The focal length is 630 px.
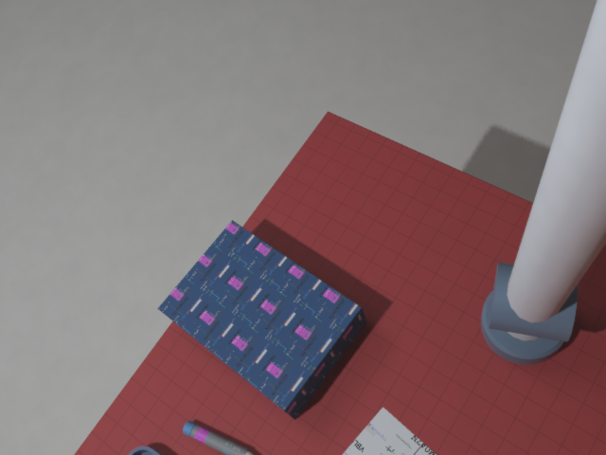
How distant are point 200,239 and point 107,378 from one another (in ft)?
1.373

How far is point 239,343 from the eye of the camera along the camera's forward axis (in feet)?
2.523

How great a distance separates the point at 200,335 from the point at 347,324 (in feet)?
0.607

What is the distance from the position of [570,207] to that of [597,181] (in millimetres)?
44

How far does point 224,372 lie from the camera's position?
82.2cm

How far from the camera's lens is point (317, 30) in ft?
6.273

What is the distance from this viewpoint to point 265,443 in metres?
0.773

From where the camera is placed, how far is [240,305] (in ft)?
2.593

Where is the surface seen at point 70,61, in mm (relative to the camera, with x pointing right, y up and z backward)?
(-763, 545, -2063)

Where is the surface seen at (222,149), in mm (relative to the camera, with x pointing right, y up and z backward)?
(-228, 222, -1789)

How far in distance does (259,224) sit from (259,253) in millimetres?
99

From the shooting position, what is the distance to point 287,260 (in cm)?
80.5

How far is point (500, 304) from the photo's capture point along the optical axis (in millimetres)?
669

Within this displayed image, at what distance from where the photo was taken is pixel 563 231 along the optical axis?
0.420m

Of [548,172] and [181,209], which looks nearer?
[548,172]

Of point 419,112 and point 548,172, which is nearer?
point 548,172

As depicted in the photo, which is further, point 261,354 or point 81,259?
point 81,259
